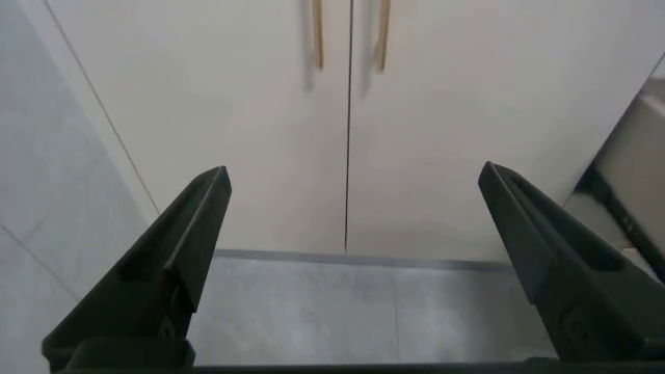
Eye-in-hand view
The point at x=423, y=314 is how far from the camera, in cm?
75.7
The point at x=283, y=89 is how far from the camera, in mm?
479
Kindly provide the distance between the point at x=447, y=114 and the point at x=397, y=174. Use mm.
131
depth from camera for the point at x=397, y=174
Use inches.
22.5
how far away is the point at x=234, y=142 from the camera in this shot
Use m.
0.552
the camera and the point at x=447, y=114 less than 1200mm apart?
Yep
